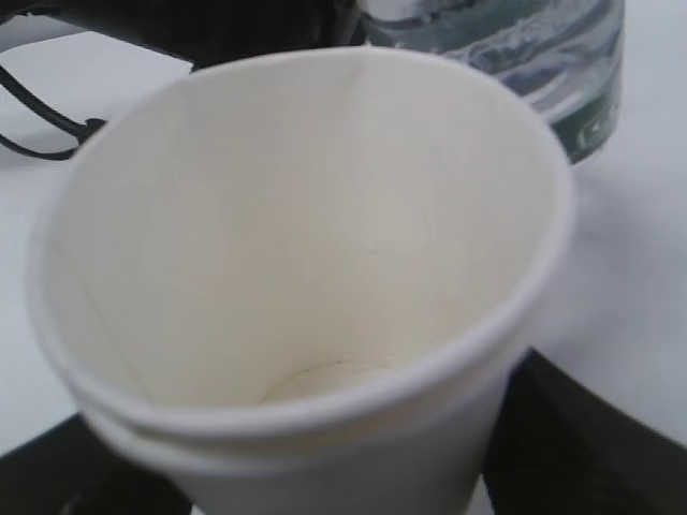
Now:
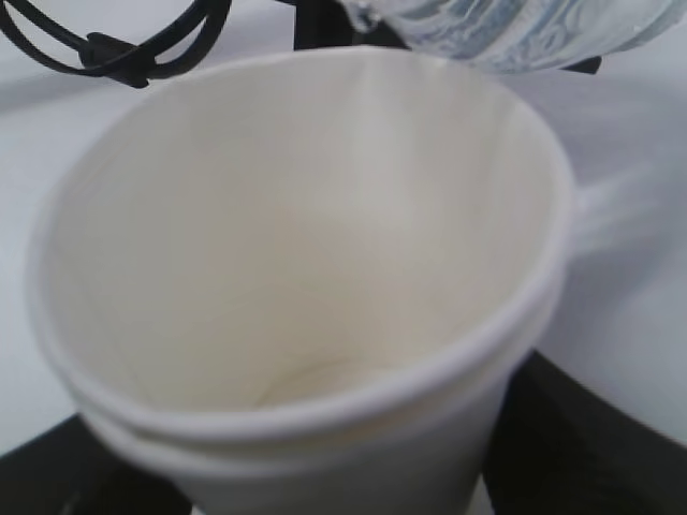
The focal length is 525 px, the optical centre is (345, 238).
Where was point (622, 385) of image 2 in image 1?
hidden
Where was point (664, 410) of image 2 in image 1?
hidden
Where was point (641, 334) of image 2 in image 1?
hidden
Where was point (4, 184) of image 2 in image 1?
[9, 240]
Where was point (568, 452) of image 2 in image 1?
on the gripper
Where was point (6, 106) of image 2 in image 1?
[11, 161]
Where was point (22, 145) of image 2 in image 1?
[26, 201]
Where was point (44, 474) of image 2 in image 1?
on the gripper
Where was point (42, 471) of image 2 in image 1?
on the gripper
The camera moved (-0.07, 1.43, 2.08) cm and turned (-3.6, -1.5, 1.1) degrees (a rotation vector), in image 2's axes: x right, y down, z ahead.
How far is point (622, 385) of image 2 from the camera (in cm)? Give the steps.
In image 1: hidden, so can't triangulate
Depth ≈ 13.7 cm
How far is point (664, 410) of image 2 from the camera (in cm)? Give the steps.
In image 1: hidden, so can't triangulate
Depth ≈ 13.0 cm
